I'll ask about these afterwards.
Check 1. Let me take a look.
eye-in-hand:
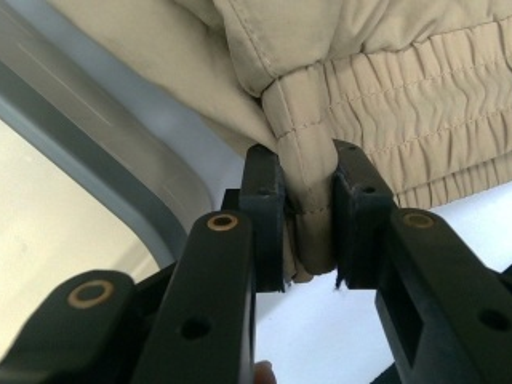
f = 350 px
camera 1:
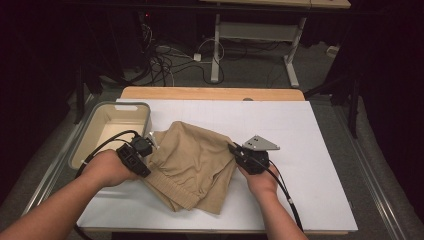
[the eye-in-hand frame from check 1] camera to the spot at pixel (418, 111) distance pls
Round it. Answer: Roughly 14cm from the viewpoint.
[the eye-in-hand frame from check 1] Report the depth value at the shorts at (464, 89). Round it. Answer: 14cm.
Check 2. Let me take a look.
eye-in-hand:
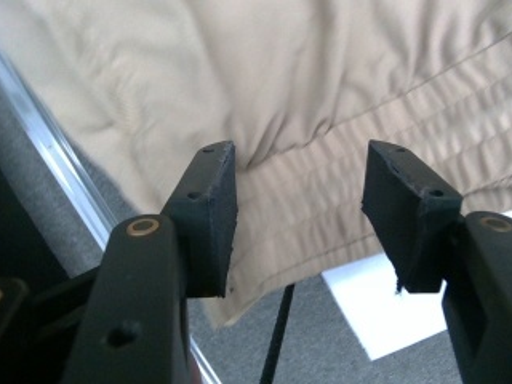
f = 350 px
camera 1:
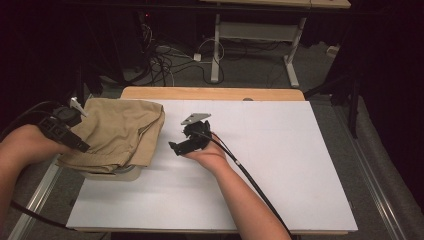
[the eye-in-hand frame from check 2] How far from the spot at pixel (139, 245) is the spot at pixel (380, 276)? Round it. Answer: Estimated: 21cm.
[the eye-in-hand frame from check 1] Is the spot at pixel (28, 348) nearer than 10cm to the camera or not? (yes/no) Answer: yes
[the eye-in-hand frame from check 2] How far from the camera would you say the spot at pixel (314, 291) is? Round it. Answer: About 96cm from the camera.
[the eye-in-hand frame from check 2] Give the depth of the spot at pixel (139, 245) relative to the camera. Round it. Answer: Estimated at 7cm.
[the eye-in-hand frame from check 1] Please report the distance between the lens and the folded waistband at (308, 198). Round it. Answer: The camera is 9cm from the folded waistband at (308, 198).
